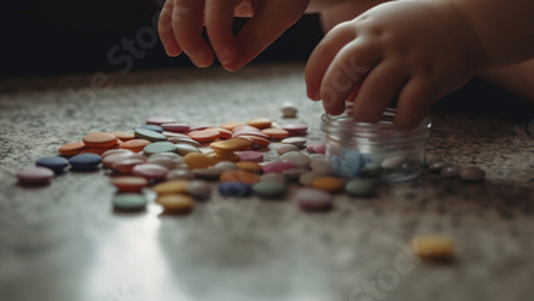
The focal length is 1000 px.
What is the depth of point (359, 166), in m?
0.451
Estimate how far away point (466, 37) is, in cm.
46.1
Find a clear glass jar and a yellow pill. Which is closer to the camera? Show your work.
Clear glass jar: at (375, 147), depth ≈ 46.9 cm
Yellow pill: at (432, 248), depth ≈ 37.9 cm
Comparison: 37.9 < 46.9
Closer to the camera: yellow pill
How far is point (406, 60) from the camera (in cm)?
44.6
